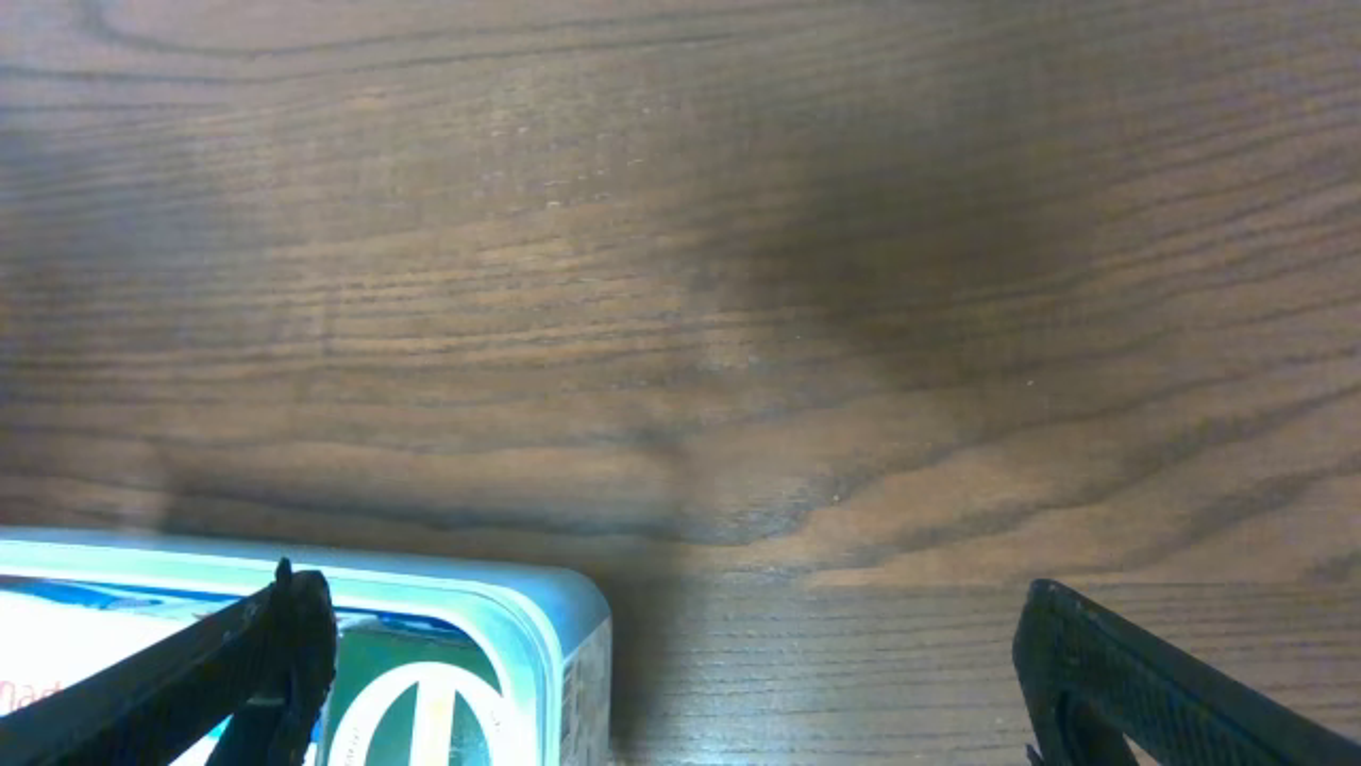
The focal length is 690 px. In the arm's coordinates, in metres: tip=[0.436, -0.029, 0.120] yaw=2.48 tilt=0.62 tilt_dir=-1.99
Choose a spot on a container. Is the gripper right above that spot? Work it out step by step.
Container: at (441, 679)
Going straight down, the gripper lands at: (743, 557)
Error right in the picture ≈ -0.073 m
Error up in the picture ≈ -0.027 m
Picture right, in the arm's axes = (cos(yaw), sin(yaw)) = (cos(2.48), sin(2.48)) = (-0.789, 0.614)
Picture up, in the arm's axes = (-sin(yaw), cos(yaw)) = (-0.614, -0.789)
Move = error right × picture right + error up × picture up = -0.073 × (-0.789, 0.614) + (-0.027) × (-0.614, -0.789) = (0.074, -0.024) m
New position = tip + move = (0.436, -0.029) + (0.074, -0.024) = (0.510, -0.053) m
Length of the move = √(0.074² + (-0.024)²) = 0.078 m
Lined up (within 0.02 m)? 0.078 ≥ 0.02, so no
